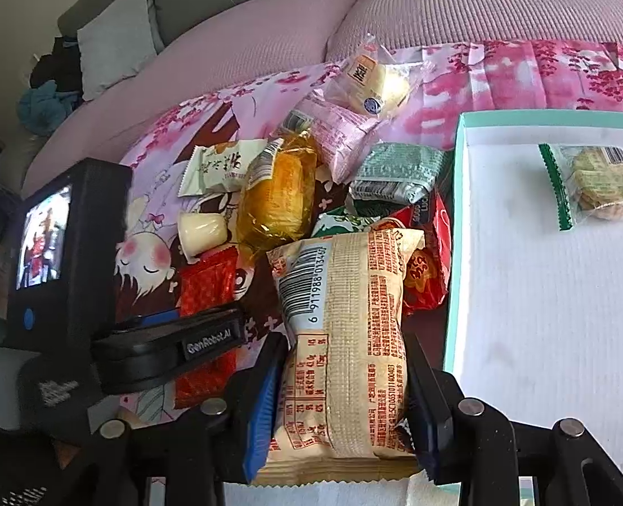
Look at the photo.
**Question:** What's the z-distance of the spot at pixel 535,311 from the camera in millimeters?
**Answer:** 158 mm

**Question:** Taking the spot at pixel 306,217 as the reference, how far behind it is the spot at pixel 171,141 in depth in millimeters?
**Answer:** 187 mm

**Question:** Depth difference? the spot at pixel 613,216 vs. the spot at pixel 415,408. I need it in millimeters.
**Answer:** 71 mm

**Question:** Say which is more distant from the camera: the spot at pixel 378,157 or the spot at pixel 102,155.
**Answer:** the spot at pixel 102,155

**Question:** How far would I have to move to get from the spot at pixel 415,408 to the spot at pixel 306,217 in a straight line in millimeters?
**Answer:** 182 mm

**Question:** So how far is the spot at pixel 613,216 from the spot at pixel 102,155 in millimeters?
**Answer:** 970 mm

